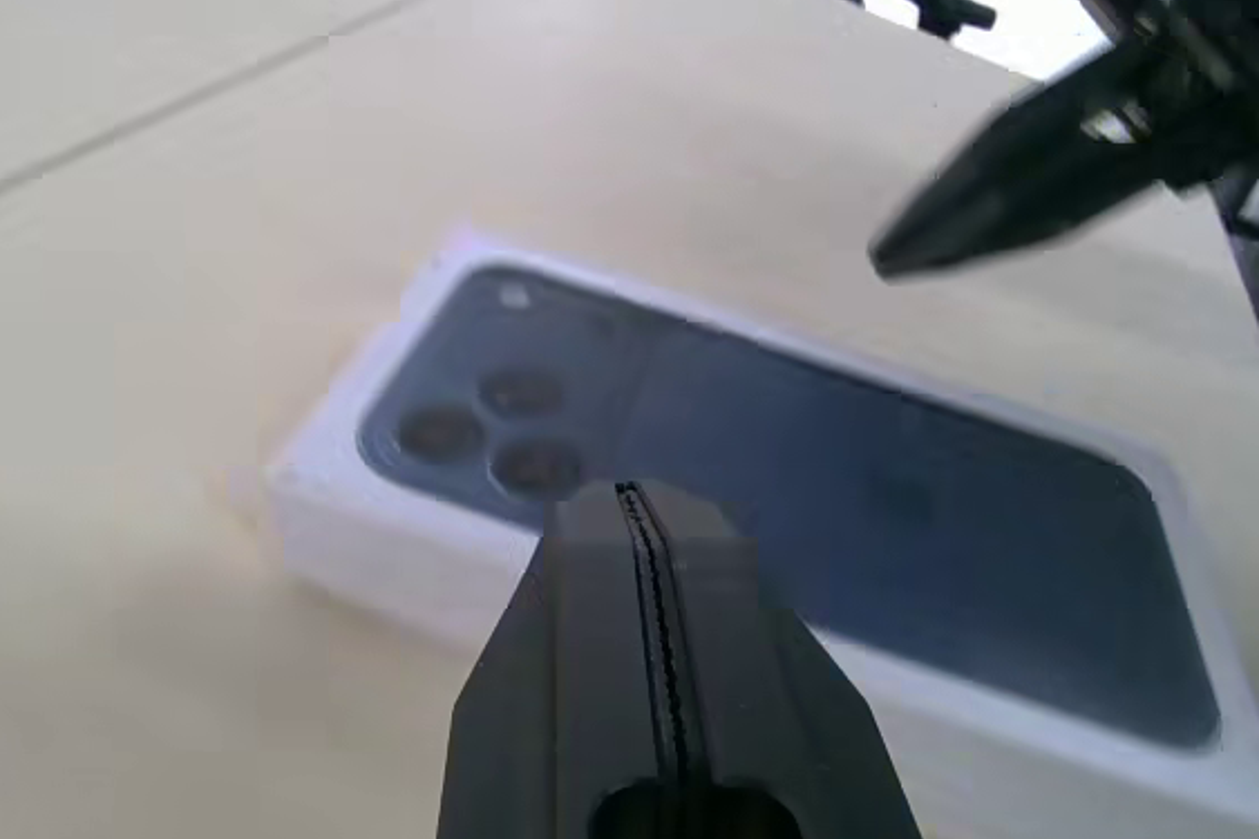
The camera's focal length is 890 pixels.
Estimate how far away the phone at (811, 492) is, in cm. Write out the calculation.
Actual span ≈ 15.4 cm
Opposite edges: (407, 358), (1188, 618)
Span in the image = √((1188 − 407)² + (618 − 358)²) = 823 px
Depth = focal length × actual span / span in the image = 890 × 15.4 / 823 = 16.7 cm
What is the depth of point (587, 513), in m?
0.085
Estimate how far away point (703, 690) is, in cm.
6.3
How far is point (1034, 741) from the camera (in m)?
0.136
